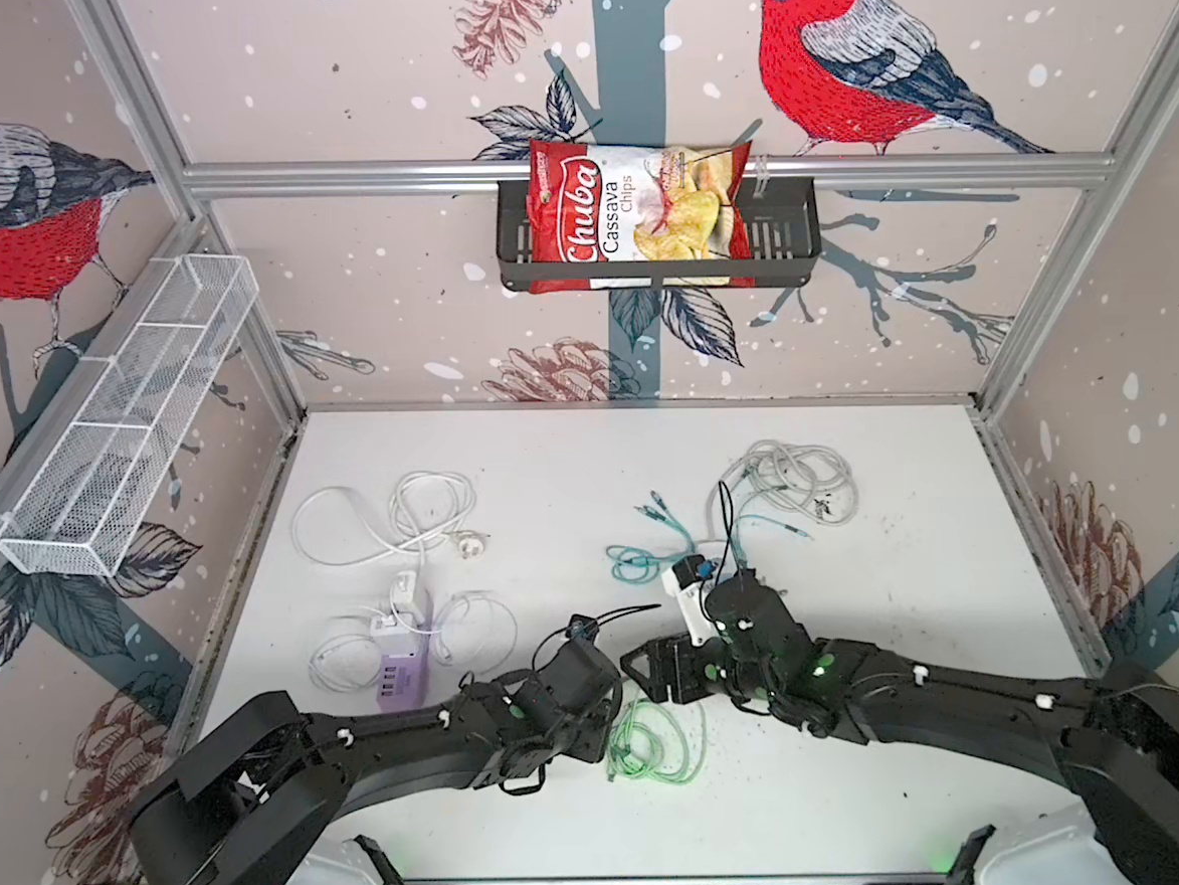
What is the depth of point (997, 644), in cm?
96.3
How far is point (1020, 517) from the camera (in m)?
1.122
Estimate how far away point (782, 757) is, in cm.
86.2
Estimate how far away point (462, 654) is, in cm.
94.7
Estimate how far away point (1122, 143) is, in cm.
93.1
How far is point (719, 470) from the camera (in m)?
1.150
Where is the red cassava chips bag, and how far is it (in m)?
(605, 201), 0.908 m
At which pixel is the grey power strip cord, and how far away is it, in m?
(814, 482), 1.132 m
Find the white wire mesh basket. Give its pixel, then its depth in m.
(85, 495), 0.726 m
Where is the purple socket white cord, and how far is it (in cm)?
(431, 510), 110.3 cm
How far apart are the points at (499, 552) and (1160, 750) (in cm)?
76.7
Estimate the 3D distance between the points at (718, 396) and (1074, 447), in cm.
55.2
